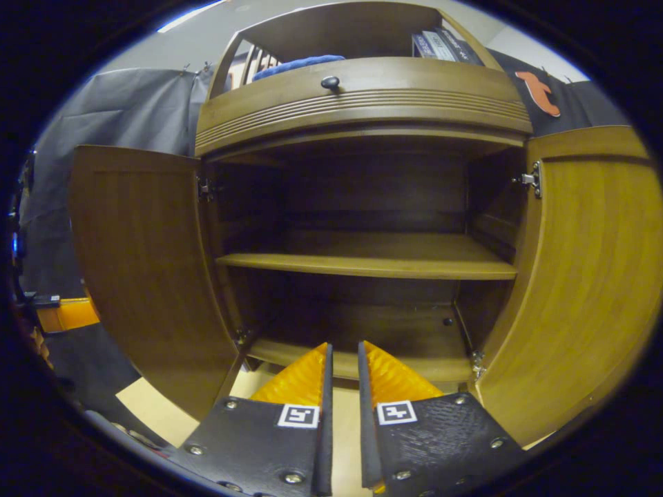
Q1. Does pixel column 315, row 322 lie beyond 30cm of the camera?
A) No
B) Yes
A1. B

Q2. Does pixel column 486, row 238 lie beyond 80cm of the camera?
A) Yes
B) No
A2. B

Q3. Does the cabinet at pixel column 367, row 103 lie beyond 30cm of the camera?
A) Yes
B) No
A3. B

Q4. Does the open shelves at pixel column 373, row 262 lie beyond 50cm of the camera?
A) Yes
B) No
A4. B

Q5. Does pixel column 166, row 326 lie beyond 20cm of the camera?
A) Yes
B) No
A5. A

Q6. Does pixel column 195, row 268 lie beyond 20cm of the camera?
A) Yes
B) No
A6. A

